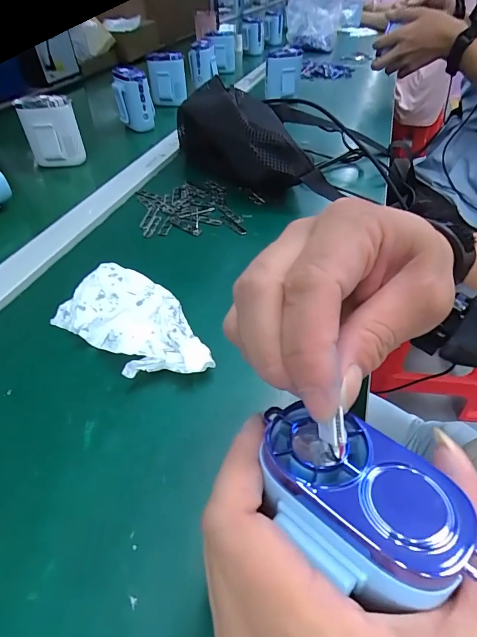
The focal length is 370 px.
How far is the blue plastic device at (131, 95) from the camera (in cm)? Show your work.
Endpoints: (125, 66), (142, 133)
Physical size ≈ 11.5 cm
Size in the image = √((142 - 125)² + (133 - 66)²) = 69 px
Depth = focal length · physical size / size in the image = 370 · 11.5 / 69 = 61.7 cm
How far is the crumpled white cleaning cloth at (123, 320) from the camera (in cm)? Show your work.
Endpoints: (85, 277), (212, 368)
Physical size ≈ 11.9 cm
Size in the image = √((212 - 85)² + (368 - 277)²) = 156 px
Depth = focal length · physical size / size in the image = 370 · 11.9 / 156 = 28.2 cm
